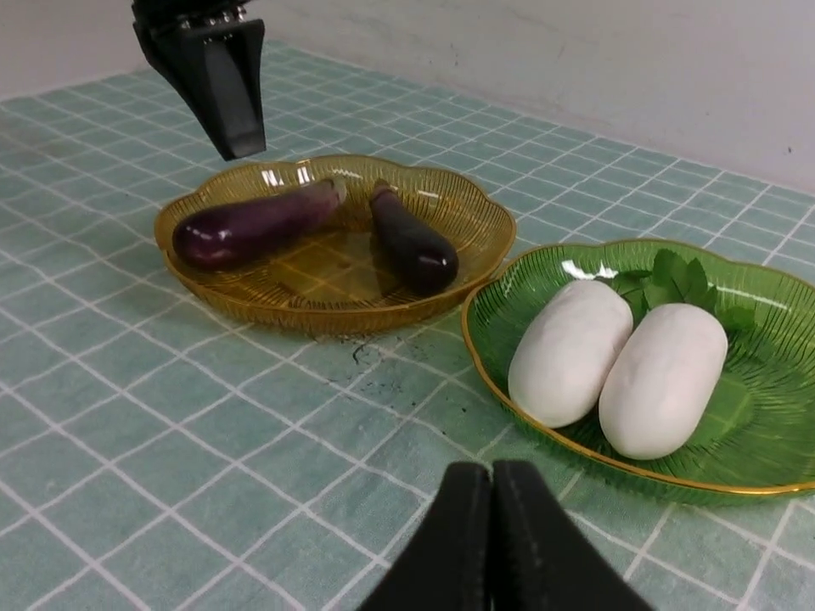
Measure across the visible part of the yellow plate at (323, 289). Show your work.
Physical span ≈ 25.3 cm
Opposite edges: (158, 245), (511, 245)
Span in pixels = 511 - 158 = 353 px
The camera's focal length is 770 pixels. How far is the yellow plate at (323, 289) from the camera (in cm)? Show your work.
Distance from the camera = focal length × physical span / span in pixels = 770 × 25.3 / 353 = 55.2 cm
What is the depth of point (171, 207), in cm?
58.5
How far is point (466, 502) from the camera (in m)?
0.099
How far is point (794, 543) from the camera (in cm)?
38.8
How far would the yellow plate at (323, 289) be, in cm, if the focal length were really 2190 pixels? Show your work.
Distance from the camera = focal length × physical span / span in pixels = 2190 × 25.3 / 353 = 157.0 cm
